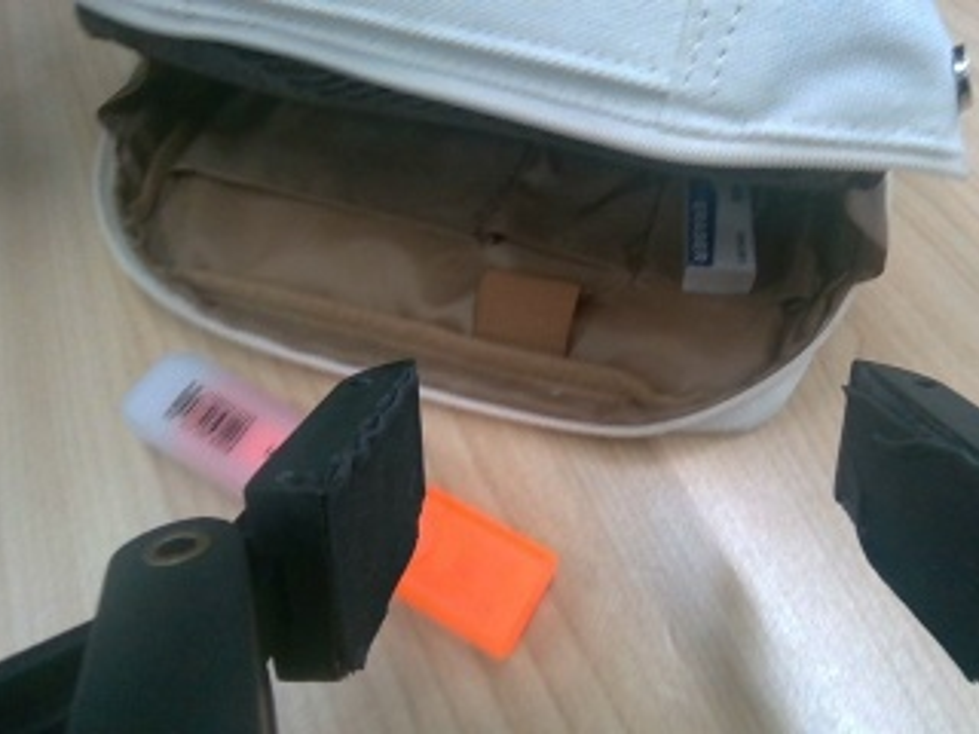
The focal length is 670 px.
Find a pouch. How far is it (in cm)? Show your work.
Position in the image: (429, 181)
Opposite edges: (105, 218), (885, 218)
Apparent size = 885 - 105 = 780 px
Physical size ~ 22.3 cm
Depth = focal length * physical size / apparent size = 670 * 22.3 / 780 = 19.2 cm
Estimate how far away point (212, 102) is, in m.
0.226
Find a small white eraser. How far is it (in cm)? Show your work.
Position in the image: (717, 233)
Opposite edges: (686, 235), (751, 235)
Apparent size = 751 - 686 = 65 px
Physical size ~ 1.7 cm
Depth = focal length * physical size / apparent size = 670 * 1.7 / 65 = 17.5 cm
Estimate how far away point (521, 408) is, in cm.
17.1
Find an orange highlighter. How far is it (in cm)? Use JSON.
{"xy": [478, 573], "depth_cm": 14.2}
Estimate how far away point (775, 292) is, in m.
0.175
